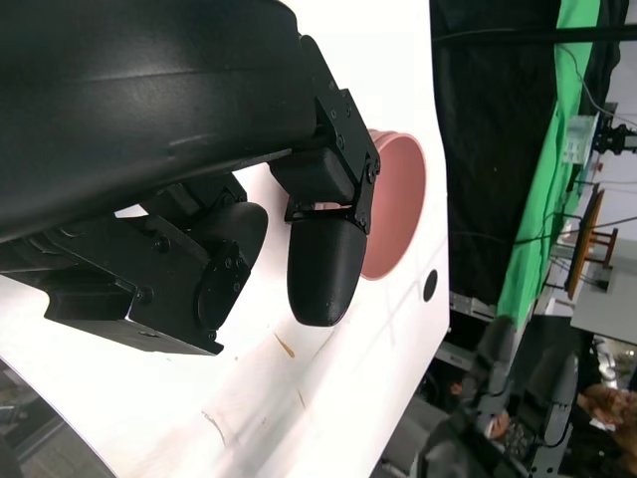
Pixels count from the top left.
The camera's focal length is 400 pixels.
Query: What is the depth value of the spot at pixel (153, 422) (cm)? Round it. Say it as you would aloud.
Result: Twenty-eight centimetres.
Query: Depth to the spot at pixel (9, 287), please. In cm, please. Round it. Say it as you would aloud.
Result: Nineteen centimetres.
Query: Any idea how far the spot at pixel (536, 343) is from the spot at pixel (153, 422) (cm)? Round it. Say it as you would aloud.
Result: One hundred forty-six centimetres.
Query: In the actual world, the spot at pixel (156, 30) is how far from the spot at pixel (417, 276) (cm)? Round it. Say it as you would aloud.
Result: Sixty-two centimetres.
